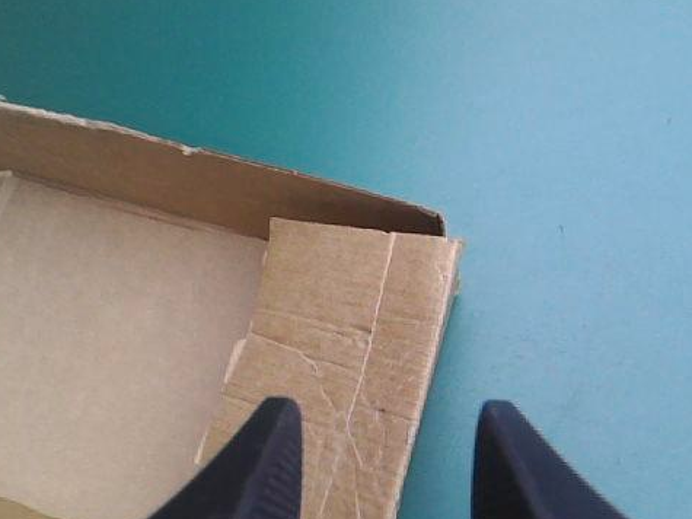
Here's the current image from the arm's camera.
* **depth of the spot at (654,343):** 37.7 cm.
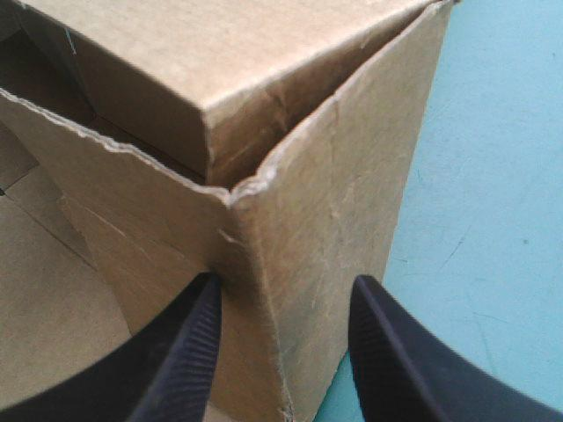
* **depth of the spot at (376,199):** 16.8 cm.
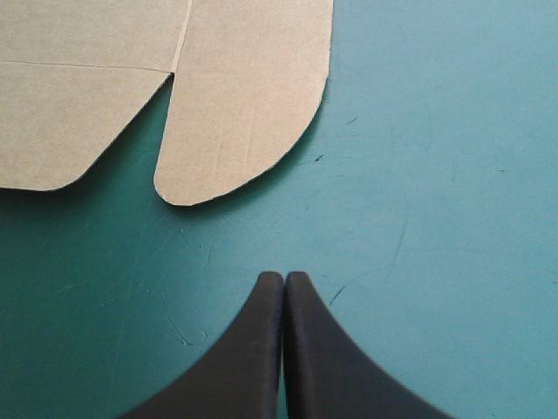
* **depth of the spot at (540,354):** 19.8 cm.
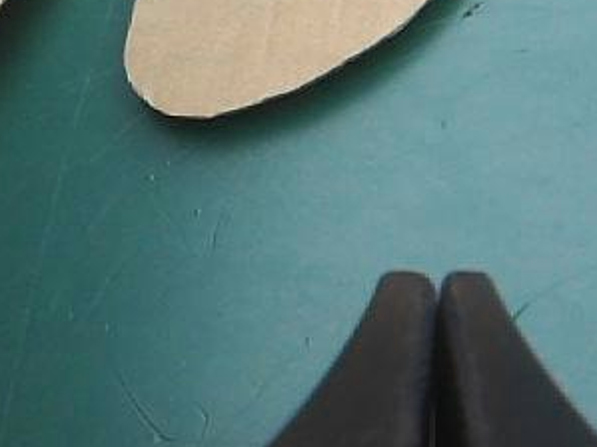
* **depth of the spot at (470,54):** 22.4 cm.
